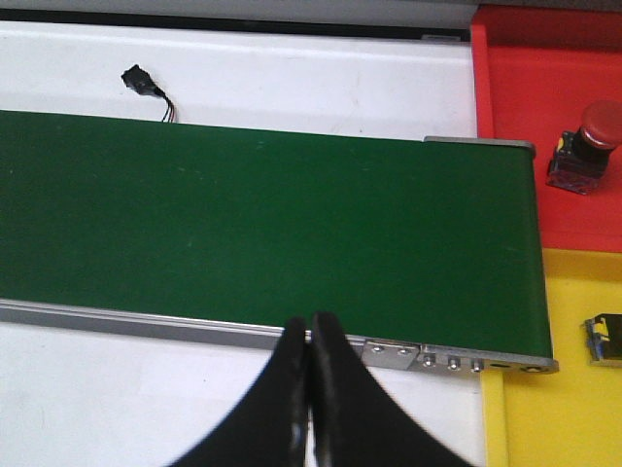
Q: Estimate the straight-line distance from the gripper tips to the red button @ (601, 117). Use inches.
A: 12.8 inches
